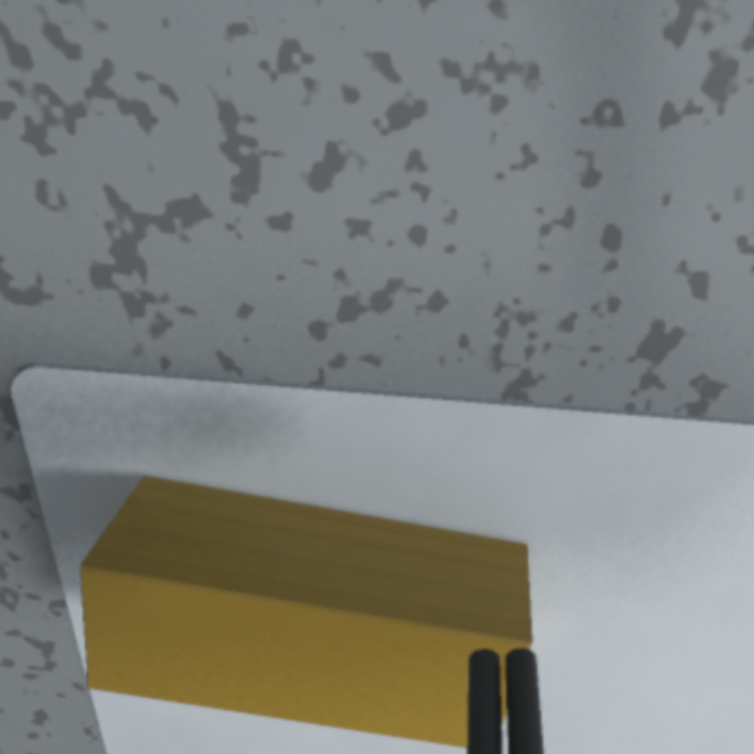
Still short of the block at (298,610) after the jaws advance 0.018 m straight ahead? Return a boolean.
true
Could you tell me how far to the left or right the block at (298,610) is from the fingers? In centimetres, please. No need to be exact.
left 5 cm
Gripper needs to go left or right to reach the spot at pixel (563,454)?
right
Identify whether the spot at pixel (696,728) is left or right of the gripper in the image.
right
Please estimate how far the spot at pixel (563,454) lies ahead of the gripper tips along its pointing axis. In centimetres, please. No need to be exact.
approx. 8 cm
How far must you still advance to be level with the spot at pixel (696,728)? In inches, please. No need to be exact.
approx. 3 in
